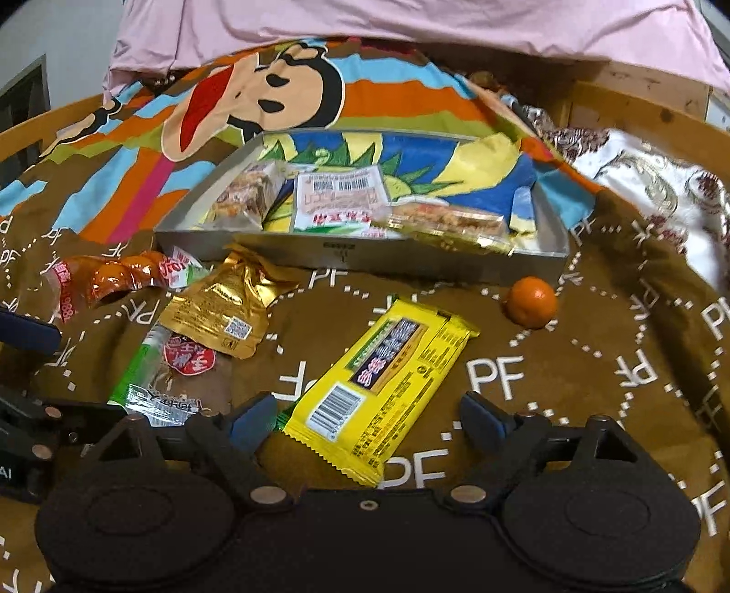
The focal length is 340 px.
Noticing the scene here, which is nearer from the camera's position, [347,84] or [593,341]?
[593,341]

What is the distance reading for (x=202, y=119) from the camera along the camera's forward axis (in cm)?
42.3

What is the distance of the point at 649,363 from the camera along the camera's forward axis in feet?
0.540

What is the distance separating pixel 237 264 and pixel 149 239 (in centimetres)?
12.6

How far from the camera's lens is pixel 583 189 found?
27.6 centimetres

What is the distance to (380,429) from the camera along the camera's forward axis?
0.145 metres

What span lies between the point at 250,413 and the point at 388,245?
155 mm

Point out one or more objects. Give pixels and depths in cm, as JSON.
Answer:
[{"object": "yellow snack pack", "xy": [383, 387], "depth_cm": 16.2}]

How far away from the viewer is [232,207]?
0.252 metres

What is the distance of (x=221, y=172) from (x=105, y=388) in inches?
11.68

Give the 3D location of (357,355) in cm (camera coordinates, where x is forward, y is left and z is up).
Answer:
(17.8, 0.6, -2.1)

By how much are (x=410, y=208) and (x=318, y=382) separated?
123 millimetres

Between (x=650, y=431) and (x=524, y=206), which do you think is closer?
(x=650, y=431)

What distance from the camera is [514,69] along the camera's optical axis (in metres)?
0.603

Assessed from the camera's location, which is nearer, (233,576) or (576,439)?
(233,576)

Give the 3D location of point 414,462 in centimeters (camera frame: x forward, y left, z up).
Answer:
(14.1, -2.0, -6.6)

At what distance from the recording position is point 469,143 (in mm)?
388

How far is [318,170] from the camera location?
1.255 ft
